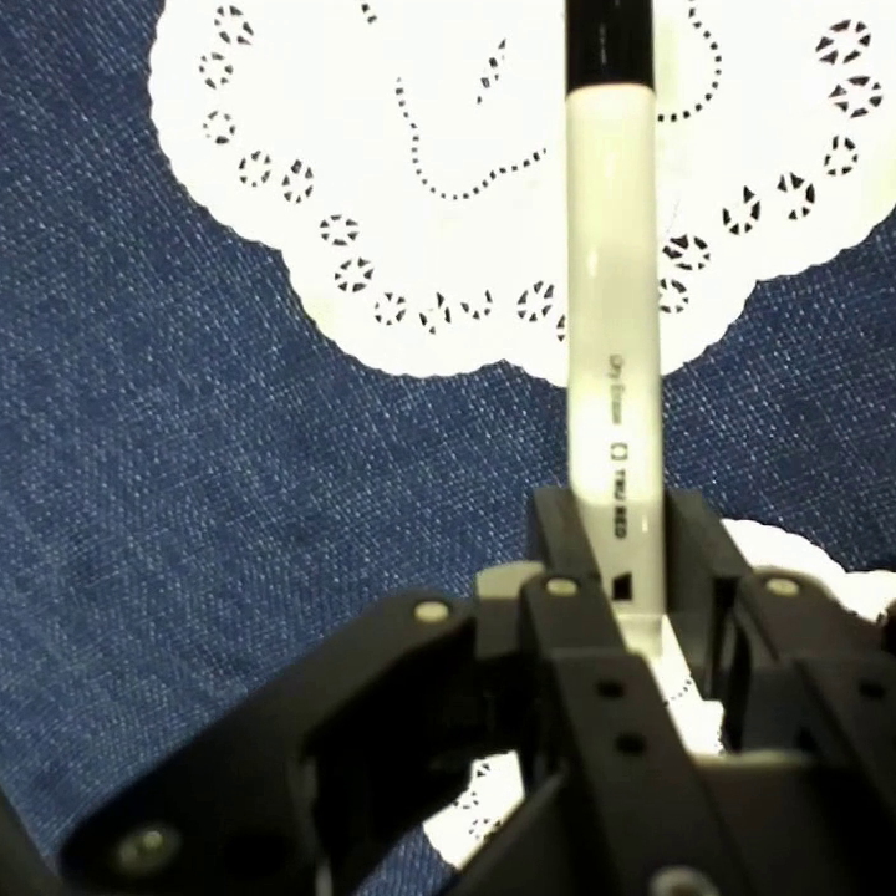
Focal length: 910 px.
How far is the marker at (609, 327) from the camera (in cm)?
16.0
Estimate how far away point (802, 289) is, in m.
0.288
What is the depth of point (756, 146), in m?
0.271
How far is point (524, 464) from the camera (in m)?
0.328
